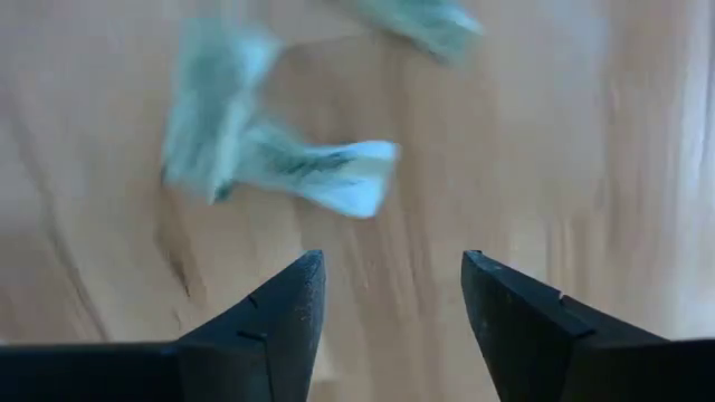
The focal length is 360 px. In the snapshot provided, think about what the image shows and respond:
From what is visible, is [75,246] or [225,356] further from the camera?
[75,246]

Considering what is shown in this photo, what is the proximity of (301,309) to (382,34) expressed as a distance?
0.340 feet

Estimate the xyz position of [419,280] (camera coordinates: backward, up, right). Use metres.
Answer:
(-0.158, -0.034, 0.025)

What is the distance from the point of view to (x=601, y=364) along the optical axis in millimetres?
53

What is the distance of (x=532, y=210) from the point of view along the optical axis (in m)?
0.154

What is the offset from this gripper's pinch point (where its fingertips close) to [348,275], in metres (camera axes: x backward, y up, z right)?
(-0.046, -0.013, -0.017)

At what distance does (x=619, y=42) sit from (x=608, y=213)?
70mm

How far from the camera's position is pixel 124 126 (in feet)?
0.442

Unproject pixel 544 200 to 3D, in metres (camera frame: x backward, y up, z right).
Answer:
(-0.153, 0.001, 0.077)

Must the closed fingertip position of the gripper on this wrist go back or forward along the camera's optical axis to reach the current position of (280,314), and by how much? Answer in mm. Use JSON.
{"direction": "back", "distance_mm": 41}

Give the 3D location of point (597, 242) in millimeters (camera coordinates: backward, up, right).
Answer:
(-159, -18, 104)

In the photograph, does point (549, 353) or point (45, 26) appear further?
point (45, 26)

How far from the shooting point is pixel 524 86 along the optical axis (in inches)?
5.57

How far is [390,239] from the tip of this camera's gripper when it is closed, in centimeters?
4.4

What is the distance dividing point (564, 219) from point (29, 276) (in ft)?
0.735

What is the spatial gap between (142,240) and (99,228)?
0.017m

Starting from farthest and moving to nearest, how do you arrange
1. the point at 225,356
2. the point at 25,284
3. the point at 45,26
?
the point at 25,284, the point at 45,26, the point at 225,356

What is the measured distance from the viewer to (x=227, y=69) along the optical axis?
0.133 m

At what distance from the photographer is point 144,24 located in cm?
12.7

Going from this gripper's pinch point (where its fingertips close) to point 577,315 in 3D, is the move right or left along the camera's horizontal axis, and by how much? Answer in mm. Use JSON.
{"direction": "right", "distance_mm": 29}

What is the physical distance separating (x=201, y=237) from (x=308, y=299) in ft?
0.269

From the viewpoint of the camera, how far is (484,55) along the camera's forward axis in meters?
0.138

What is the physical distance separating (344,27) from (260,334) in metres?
0.113

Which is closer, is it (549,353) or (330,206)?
(549,353)

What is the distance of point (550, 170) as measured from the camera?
0.492 ft

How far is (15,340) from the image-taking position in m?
0.152

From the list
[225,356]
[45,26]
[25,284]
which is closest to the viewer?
[225,356]
